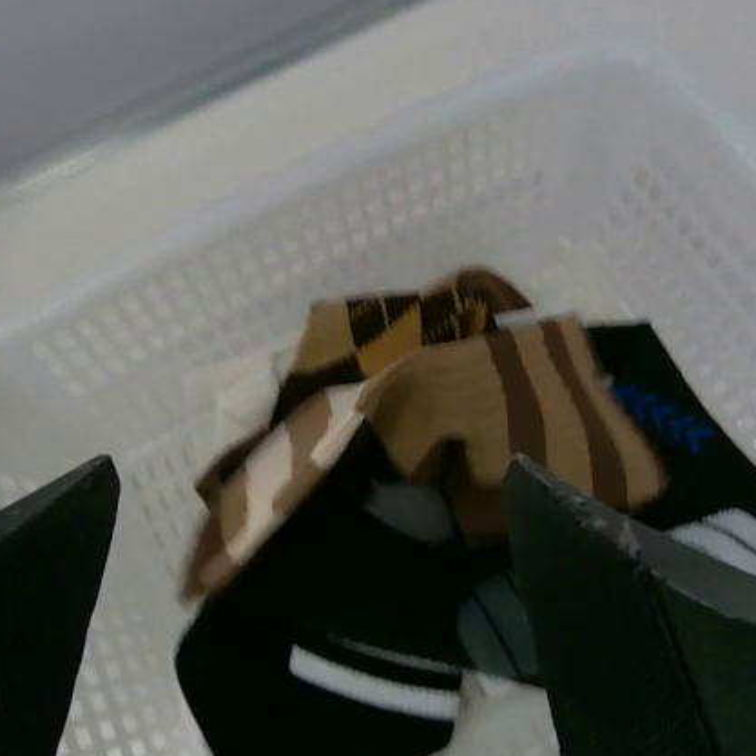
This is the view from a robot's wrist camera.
Which direction, right or left, would a robot push the brown-tan striped sock at (457, 407) to get it to the white basket at (582, 174)?
Right.

with the brown-tan striped sock at (457, 407) as reference, is the white basket at (582, 174) up or down in the image
Up.

